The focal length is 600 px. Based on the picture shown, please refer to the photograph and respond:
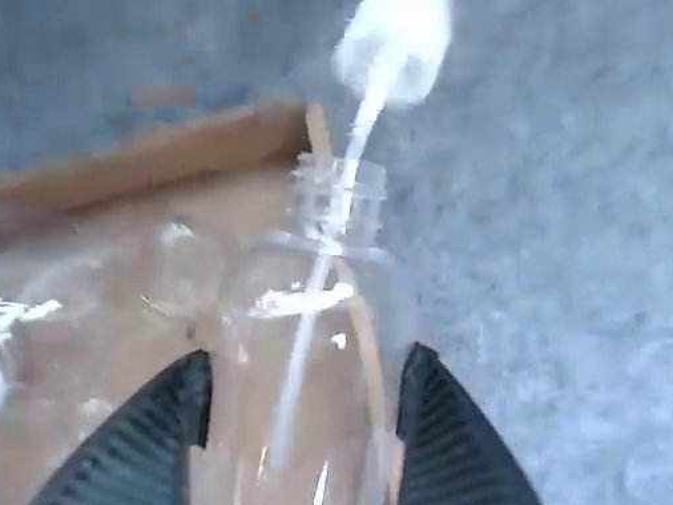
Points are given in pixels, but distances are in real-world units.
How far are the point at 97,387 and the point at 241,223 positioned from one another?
0.083 m

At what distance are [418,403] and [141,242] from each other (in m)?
0.146

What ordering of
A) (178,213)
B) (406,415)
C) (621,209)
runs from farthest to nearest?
(178,213) → (621,209) → (406,415)

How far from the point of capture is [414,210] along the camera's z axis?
8.16 inches

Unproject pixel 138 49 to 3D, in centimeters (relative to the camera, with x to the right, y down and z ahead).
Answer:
(-7.3, -7.5, 22.1)

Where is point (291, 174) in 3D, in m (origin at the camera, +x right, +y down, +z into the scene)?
(-0.016, -0.028, 0.212)

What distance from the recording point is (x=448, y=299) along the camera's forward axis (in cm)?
20.6

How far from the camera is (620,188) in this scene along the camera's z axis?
0.646 feet

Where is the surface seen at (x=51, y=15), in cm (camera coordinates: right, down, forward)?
(-10.8, -9.0, 22.6)

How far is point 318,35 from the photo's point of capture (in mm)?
211

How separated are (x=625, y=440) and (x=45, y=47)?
24.9 centimetres

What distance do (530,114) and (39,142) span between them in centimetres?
18.0

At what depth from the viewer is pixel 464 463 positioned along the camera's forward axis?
0.305 ft

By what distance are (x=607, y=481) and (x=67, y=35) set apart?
0.812 feet

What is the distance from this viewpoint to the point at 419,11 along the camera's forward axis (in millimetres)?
206

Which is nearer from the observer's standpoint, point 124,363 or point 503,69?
point 503,69

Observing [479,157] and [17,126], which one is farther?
[17,126]

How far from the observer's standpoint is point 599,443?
199 mm

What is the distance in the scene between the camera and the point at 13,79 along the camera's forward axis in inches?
9.03

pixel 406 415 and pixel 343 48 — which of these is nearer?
pixel 406 415

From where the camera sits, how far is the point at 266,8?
0.700 ft

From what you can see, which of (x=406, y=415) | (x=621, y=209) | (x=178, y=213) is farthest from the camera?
(x=178, y=213)

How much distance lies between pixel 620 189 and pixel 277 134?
4.39 inches
